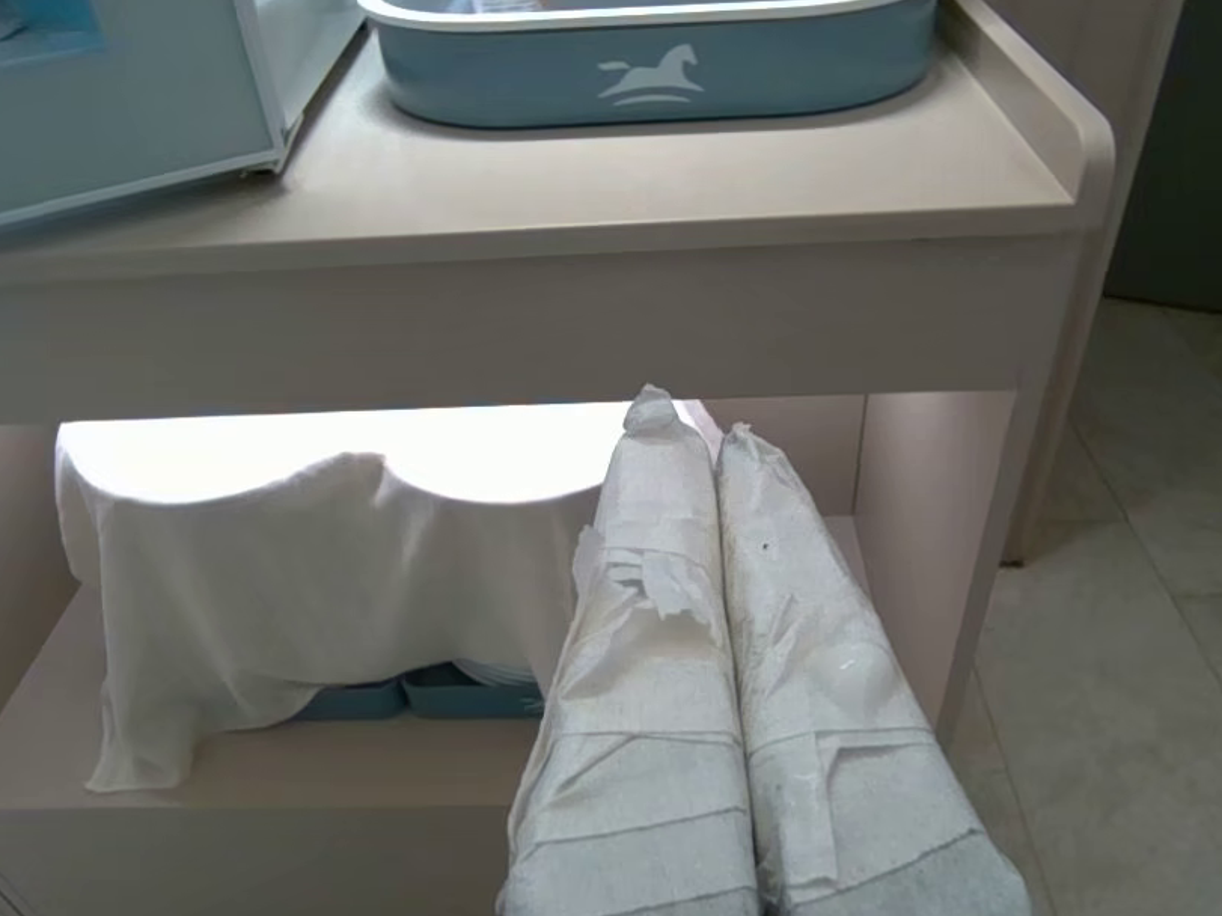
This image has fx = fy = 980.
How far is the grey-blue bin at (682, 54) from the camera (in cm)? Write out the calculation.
Physical size ≈ 31.0 cm
Edges: (383, 54), (928, 54)
Size in the image = 928 − 383 = 545 px
Depth = focal length × physical size / size in the image = 980 × 31.0 / 545 = 55.7 cm
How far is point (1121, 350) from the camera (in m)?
1.84
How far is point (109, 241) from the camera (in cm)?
47.5
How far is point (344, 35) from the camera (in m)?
0.64
